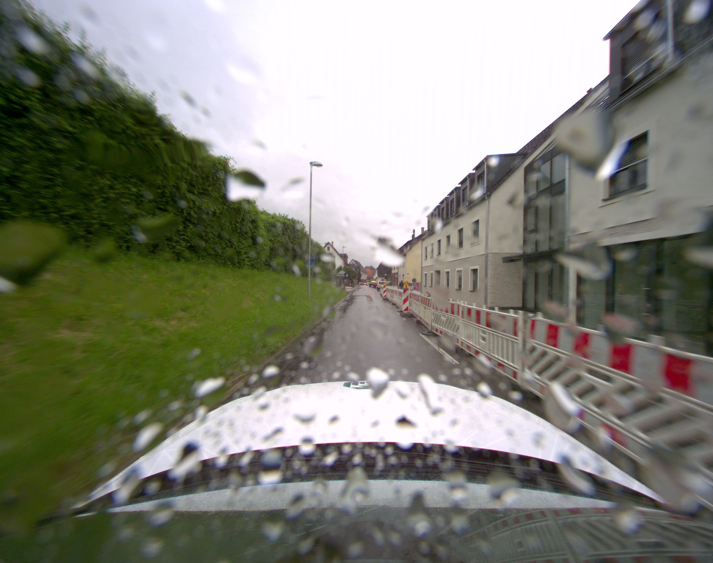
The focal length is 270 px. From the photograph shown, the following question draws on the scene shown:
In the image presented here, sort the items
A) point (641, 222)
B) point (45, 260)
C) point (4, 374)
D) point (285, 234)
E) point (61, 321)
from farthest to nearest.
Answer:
1. point (285, 234)
2. point (641, 222)
3. point (45, 260)
4. point (61, 321)
5. point (4, 374)

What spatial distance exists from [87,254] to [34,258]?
1305 mm

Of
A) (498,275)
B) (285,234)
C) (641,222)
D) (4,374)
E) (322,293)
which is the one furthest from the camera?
(322,293)

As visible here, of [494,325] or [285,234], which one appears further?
[285,234]

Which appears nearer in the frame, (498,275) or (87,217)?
(87,217)

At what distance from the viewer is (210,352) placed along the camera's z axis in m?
4.29

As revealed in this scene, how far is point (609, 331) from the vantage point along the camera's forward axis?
24.0 feet

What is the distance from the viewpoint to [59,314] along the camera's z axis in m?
3.54

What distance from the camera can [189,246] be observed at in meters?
9.20

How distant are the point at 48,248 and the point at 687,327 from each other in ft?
52.5

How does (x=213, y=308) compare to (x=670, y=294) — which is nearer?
(x=213, y=308)

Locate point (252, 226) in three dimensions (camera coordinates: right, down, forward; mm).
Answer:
(-5648, -2755, 13883)

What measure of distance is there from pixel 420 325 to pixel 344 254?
65435 millimetres

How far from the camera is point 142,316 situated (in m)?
4.59

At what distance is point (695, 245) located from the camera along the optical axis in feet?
23.9

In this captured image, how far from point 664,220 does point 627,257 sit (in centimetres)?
306

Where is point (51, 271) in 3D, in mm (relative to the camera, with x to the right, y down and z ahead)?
(-4788, -132, 4123)

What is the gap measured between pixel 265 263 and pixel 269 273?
1.55 m

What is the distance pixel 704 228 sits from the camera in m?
5.20

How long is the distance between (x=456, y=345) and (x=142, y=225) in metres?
8.56

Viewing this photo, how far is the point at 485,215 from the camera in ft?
48.3

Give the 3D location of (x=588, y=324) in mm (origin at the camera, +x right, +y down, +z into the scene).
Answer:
(7093, 1378, 8337)

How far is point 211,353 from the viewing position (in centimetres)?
433
